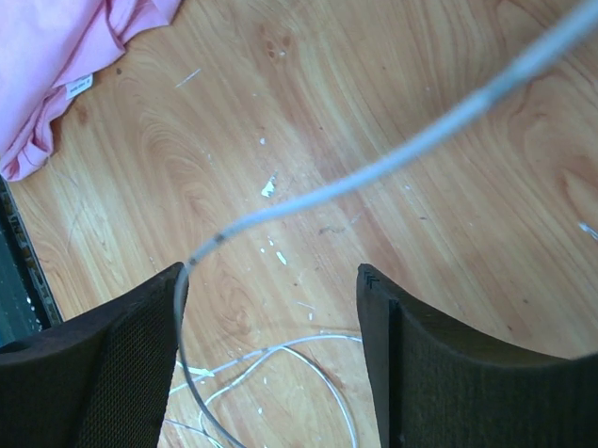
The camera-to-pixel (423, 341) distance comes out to 0.080 meters.
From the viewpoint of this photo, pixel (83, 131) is 0.307 meters away.
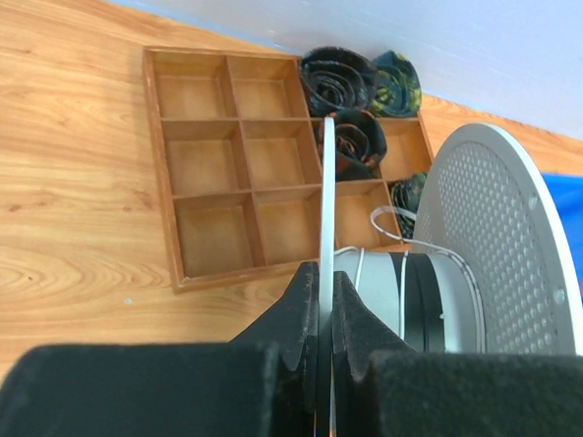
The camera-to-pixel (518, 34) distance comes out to 0.536 meters.
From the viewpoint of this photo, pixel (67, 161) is 0.449 meters away.
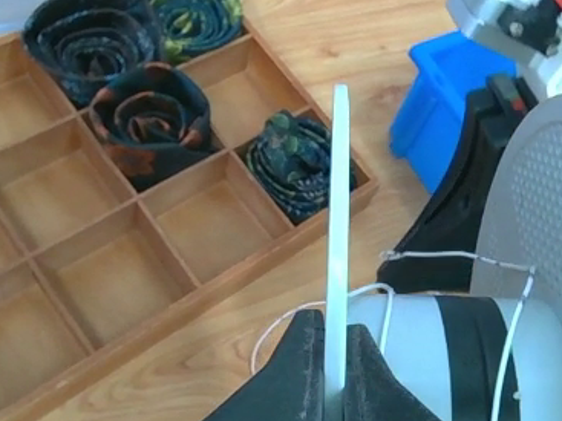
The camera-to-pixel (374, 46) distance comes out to 0.672 meters.
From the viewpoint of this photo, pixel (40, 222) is 0.523 meters away.
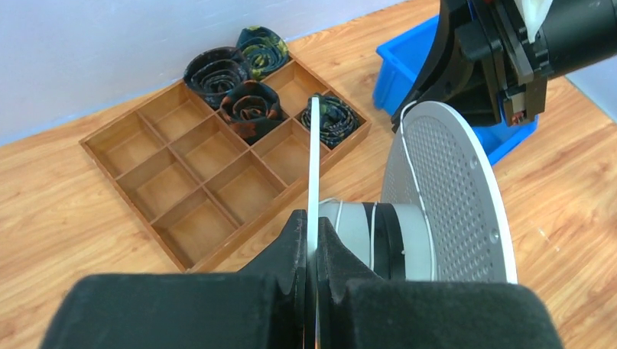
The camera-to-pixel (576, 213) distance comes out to 0.517 meters.
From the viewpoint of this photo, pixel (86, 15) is 0.434 meters away.
